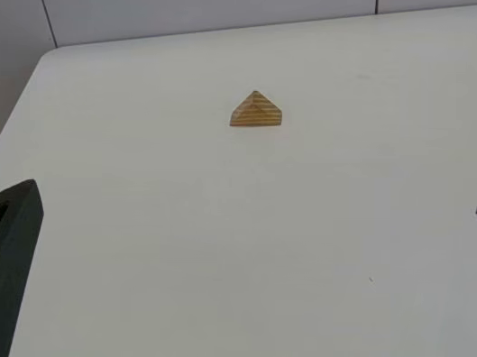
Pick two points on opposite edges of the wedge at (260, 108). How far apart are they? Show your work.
True size ≈ 4.1 cm
Edge pixels: (235, 108), (279, 108)
Size in pixels = 279 - 235 = 44 px
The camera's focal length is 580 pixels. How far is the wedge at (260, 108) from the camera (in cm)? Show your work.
Depth = focal length · true size / size in pixels = 580 · 4.1 / 44 = 54.0 cm
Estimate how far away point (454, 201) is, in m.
0.44
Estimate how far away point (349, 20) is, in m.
0.69
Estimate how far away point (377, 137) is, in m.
0.51
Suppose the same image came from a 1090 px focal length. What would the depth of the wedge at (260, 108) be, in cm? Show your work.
Depth = focal length · true size / size in pixels = 1090 · 4.1 / 44 = 101.6 cm
